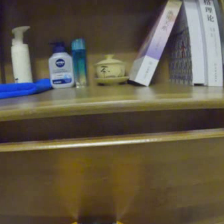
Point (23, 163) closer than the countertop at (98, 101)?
yes
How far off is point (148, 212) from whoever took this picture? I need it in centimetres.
13.1 cm or so.
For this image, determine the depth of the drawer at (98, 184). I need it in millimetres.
124 mm.
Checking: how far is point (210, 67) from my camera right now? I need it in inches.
15.8 in.
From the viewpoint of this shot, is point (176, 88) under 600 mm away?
yes
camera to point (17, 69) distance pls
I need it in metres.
Maybe 0.482 m.
